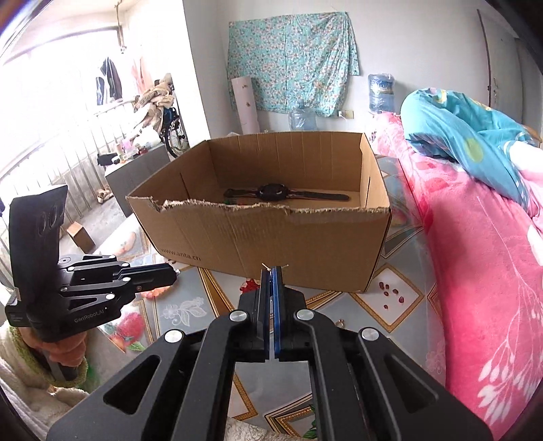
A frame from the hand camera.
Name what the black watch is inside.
The open cardboard box.

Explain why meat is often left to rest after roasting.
Resting lets the juices settle back through the meat, so it stays moist when cut.

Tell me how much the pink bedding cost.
Can't tell from the photo.

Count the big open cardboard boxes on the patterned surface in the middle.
There is one big open cardboard box.

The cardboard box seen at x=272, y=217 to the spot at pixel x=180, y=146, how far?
95.3 in

